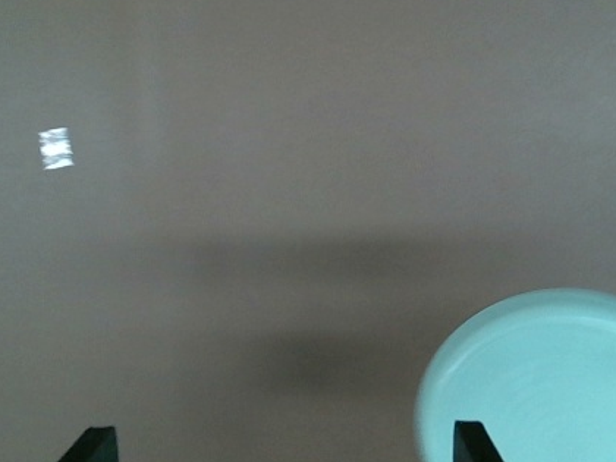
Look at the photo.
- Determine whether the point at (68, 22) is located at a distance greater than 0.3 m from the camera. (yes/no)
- yes
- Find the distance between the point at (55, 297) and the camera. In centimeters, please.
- 45.7 cm
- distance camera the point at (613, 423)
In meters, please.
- 0.331 m
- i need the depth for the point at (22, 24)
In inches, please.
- 17.4 in
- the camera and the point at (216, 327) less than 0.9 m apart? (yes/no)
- yes
